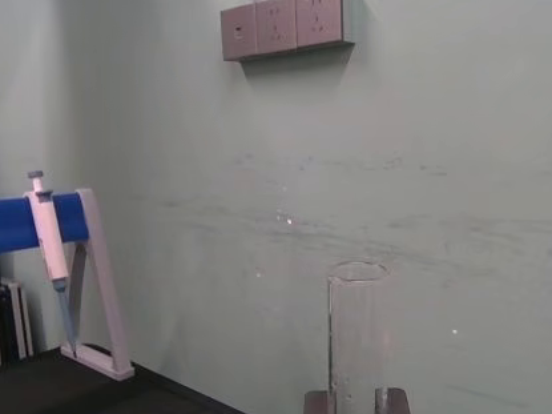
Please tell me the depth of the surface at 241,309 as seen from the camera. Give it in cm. 107.2cm
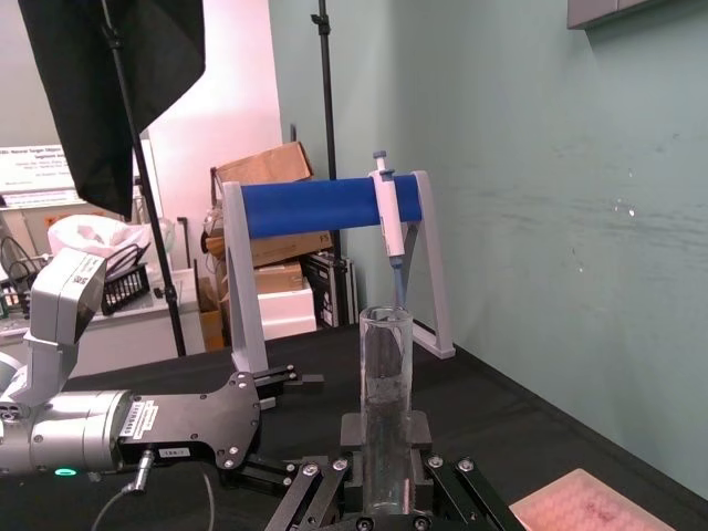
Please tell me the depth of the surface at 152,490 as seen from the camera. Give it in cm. 42.3cm
